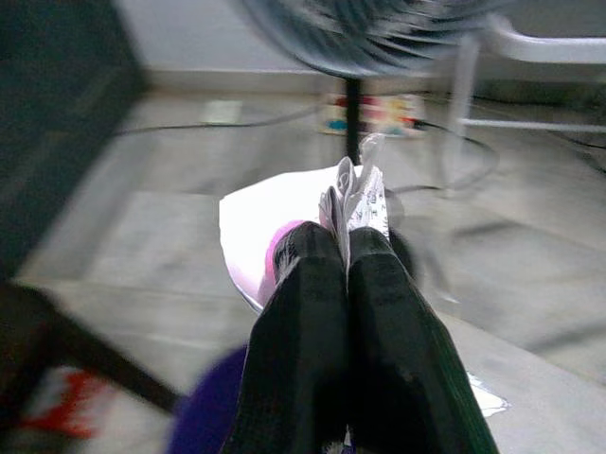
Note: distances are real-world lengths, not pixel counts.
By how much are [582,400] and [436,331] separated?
0.828 meters

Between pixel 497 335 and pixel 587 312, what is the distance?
0.200 meters

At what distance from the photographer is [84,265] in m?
0.890

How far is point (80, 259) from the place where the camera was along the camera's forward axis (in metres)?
0.900

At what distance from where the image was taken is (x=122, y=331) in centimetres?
80.3

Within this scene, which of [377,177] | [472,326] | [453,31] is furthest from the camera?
[472,326]

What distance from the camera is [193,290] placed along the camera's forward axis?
840 millimetres

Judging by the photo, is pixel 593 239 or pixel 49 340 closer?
pixel 49 340

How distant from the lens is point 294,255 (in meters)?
0.076

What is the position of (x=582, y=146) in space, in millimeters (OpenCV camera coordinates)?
(727, -206, 990)

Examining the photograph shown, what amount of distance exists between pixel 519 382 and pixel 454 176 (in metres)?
0.488

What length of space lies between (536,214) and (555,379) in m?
0.369

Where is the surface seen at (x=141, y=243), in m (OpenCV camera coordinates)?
(-0.381, 0.043, 0.913)

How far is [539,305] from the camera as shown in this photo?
2.590 feet

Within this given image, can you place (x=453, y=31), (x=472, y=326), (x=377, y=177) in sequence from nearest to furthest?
(x=377, y=177) < (x=453, y=31) < (x=472, y=326)

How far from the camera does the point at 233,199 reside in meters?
0.126

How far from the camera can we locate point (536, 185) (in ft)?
3.051

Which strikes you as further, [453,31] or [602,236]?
[602,236]

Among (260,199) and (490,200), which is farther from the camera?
(490,200)

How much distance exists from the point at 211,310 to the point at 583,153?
994 millimetres

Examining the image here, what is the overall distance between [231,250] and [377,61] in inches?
11.60

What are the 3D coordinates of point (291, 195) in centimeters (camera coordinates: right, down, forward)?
(-0.3, -1.0, 12.3)

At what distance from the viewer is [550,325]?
0.770m
